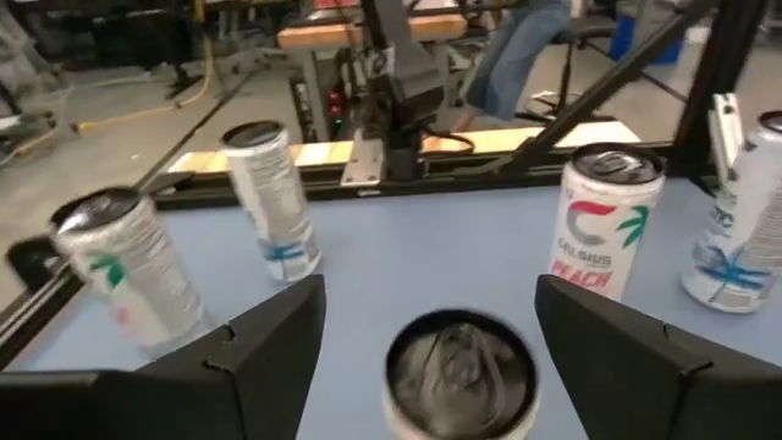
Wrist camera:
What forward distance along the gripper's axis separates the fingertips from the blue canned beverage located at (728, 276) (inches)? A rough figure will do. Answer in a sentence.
Along the gripper's pointing direction, the blue canned beverage located at (728, 276) lies ahead of the fingertips by 7 inches.
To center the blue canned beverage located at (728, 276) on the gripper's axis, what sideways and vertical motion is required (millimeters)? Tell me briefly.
Move 254 millimeters right and 90 millimeters down.
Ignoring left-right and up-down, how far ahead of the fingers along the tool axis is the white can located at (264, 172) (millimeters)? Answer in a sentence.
Looking down the gripper's axis, the fingertips are behind the white can located at (264, 172) by 233 millimeters.
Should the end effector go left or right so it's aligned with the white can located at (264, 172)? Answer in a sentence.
To bring the tool in line with the white can located at (264, 172), nudge it left.
